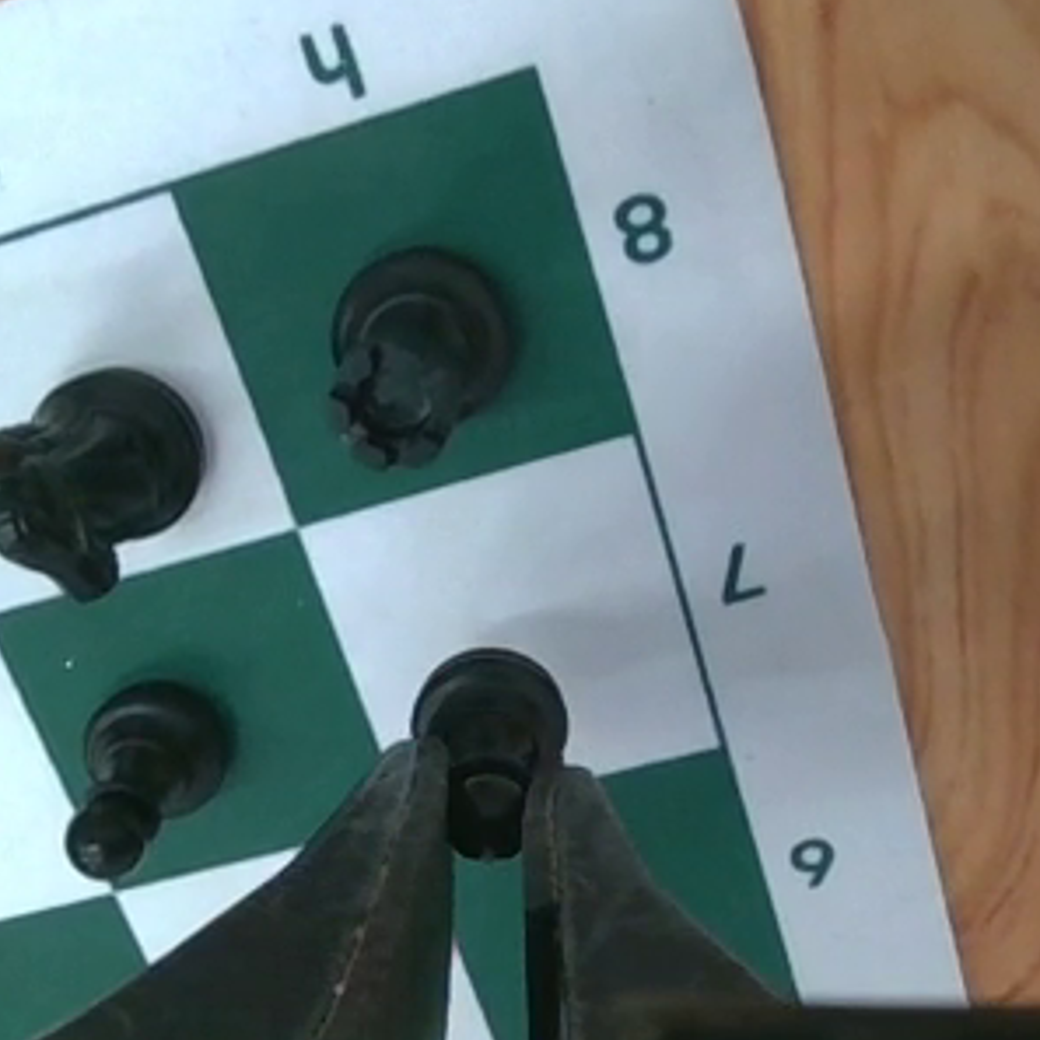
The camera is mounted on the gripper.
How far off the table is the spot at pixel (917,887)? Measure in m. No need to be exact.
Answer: Measured up from the table, the spot at pixel (917,887) is at 0.00 metres.
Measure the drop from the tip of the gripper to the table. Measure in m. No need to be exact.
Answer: The tool tip's height over the table is 0.02 metres.
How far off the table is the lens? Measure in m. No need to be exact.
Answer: The camera is 0.15 metres above the table.
